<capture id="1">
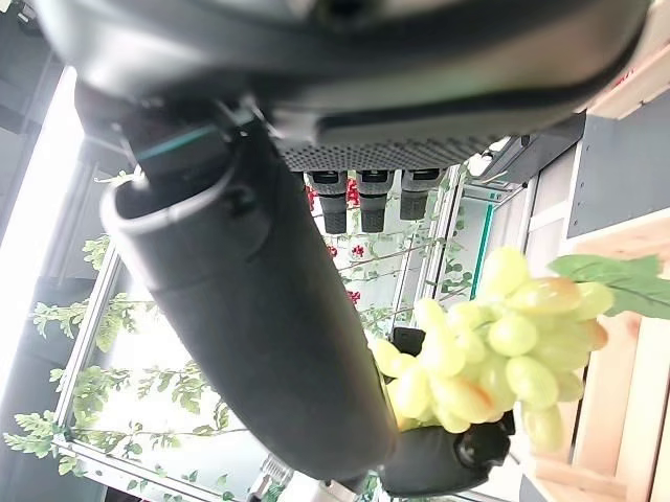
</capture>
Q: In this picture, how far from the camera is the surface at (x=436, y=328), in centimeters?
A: The surface at (x=436, y=328) sits about 19.0 centimeters away.
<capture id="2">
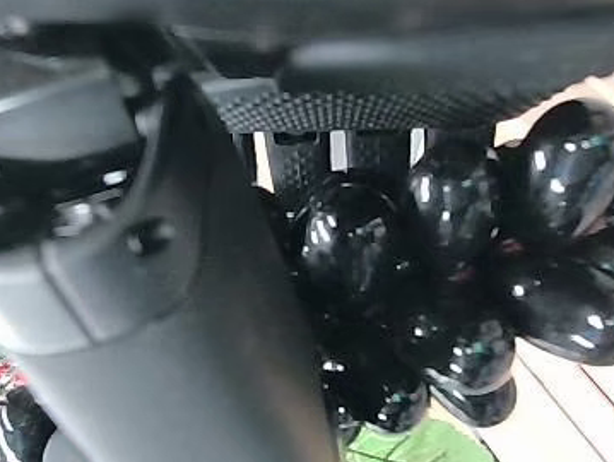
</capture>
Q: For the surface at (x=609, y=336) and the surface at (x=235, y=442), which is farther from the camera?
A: Farther: the surface at (x=609, y=336)
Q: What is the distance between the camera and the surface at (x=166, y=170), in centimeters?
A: It's about 5.3 centimeters away.
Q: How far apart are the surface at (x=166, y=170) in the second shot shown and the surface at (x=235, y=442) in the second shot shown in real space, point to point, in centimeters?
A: About 3.5 centimeters.
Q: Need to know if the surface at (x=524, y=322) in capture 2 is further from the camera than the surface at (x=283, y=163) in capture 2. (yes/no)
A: No.
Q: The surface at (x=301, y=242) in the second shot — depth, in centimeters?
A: Its depth is about 10.1 centimeters.
